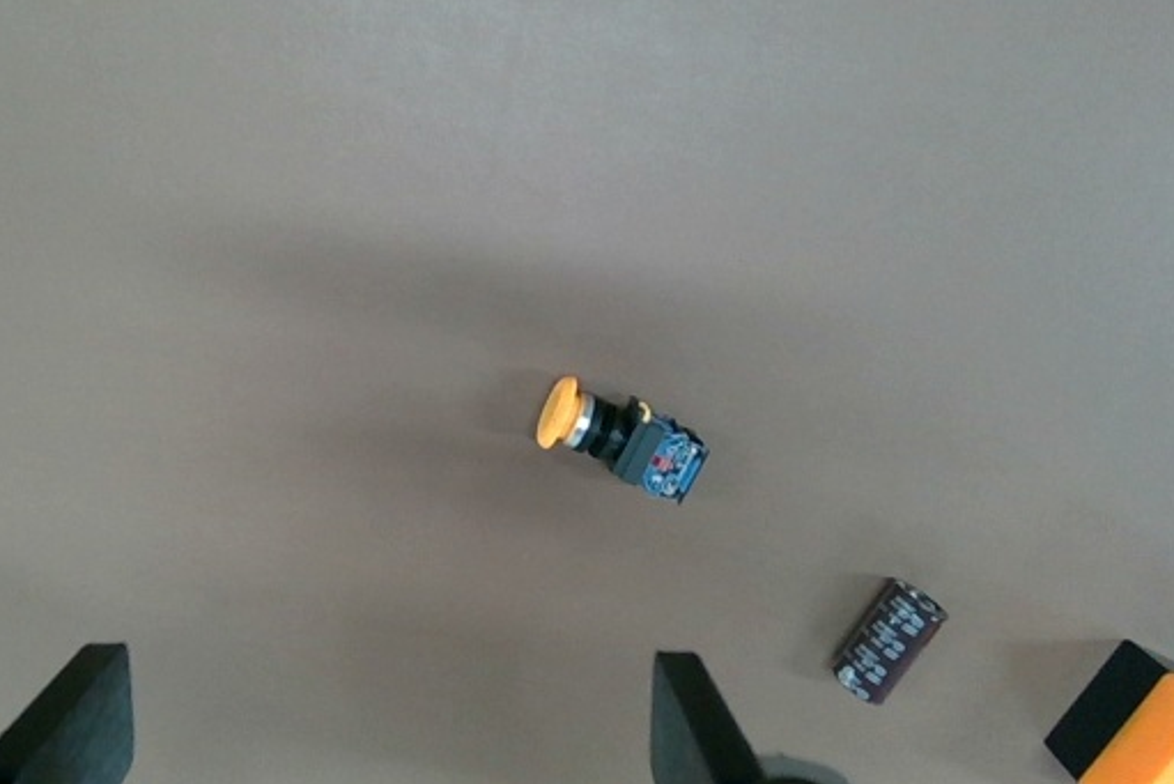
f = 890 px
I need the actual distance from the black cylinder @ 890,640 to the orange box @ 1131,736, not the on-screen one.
approx. 5.0 inches

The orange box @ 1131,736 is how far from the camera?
approx. 17.7 inches

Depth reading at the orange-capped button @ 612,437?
approx. 17.5 inches

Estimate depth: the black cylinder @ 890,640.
approx. 18.2 inches

